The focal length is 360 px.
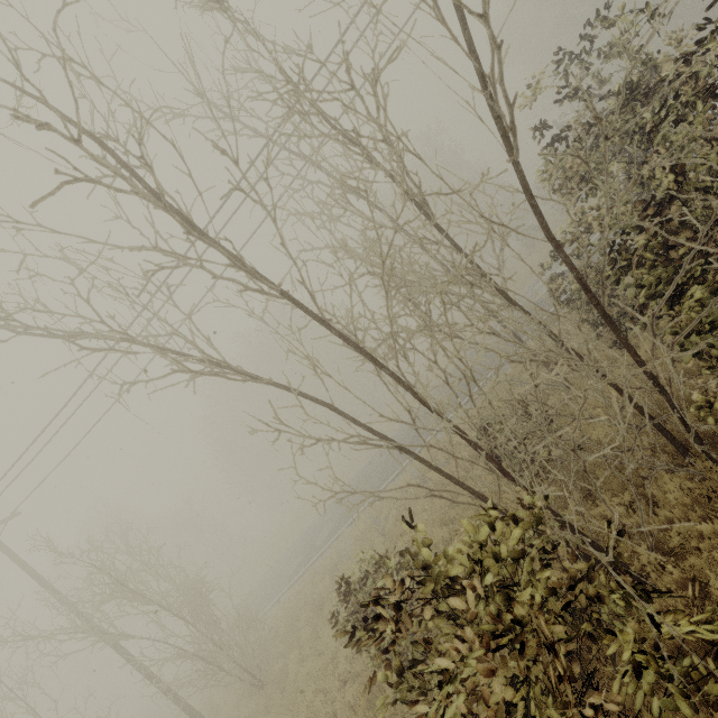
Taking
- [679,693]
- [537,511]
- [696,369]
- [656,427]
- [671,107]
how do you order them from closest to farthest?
[679,693], [537,511], [671,107], [656,427], [696,369]

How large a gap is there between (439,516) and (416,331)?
328 inches

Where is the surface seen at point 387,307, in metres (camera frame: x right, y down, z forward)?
(0.34, -0.60, 4.21)

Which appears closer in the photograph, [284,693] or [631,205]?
[631,205]

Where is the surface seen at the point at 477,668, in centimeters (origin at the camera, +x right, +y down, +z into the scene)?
(87, 227, 263)

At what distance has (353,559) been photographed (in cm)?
1409

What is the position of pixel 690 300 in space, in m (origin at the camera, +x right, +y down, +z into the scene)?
(4.24, -0.75, 4.59)

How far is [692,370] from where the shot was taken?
7086 mm

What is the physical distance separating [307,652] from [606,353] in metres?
12.8

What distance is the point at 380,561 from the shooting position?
7.70 m

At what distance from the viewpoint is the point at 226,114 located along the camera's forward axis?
385 inches

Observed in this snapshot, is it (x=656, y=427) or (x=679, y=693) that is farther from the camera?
(x=656, y=427)

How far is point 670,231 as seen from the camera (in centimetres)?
492

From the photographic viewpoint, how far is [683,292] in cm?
477

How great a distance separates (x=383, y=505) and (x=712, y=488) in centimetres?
1130

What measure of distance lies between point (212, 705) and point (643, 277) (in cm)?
2218

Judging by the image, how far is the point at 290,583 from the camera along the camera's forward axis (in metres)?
19.4

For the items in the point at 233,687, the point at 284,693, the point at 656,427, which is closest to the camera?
the point at 656,427

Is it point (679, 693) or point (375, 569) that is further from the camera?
point (375, 569)

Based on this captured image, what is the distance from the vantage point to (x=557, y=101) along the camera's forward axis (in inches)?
249

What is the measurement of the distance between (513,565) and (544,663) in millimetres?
945
